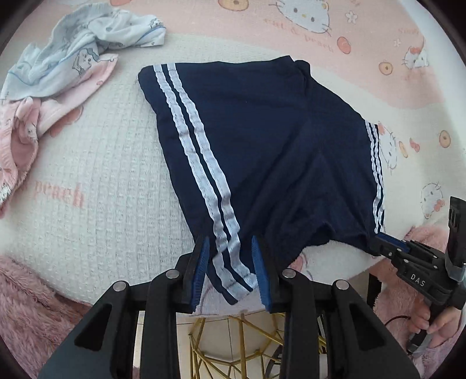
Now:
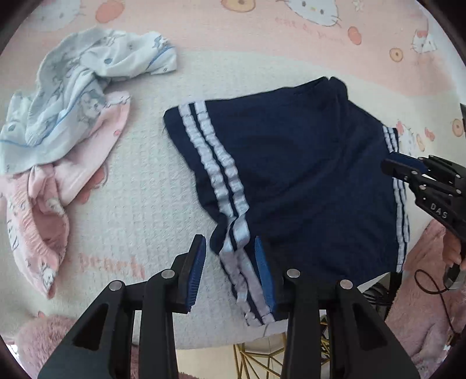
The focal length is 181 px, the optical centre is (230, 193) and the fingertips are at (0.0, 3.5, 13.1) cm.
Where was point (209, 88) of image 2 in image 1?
[186, 59]
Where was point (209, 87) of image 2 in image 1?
[186, 58]
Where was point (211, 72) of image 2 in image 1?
[192, 49]
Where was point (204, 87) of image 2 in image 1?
[181, 58]
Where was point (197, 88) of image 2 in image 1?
[176, 59]
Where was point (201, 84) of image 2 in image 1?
[180, 56]
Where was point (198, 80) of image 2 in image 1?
[178, 53]
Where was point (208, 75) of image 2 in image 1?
[188, 51]
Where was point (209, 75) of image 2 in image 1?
[189, 51]
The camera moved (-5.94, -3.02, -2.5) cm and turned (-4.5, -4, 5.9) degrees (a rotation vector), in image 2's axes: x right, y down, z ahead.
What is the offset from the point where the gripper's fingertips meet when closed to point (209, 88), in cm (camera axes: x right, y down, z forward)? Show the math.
Match in image 1: (186, 59)
Lens distortion: too large to triangulate
Estimated depth: about 24.2 cm
Right of the camera: about -3.2 cm
Down from the camera: about -16.1 cm
From the fingertips = (right, down, depth) - fingertips = (-3.2, -16.1, 24.2) - (0.0, 3.5, 13.1) = (-3.2, -19.6, 11.1) cm
Between the fingers? no
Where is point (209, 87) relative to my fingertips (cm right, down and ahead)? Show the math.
Match in image 1: (186, 58)
Lens distortion: too large to triangulate
Estimated depth: about 24.3 cm
Right of the camera: about -3.2 cm
Down from the camera: about -16.4 cm
From the fingertips = (right, down, depth) - fingertips = (-3.2, -16.4, 24.3) - (0.0, 3.5, 13.1) = (-3.2, -19.9, 11.2) cm
Between the fingers? no
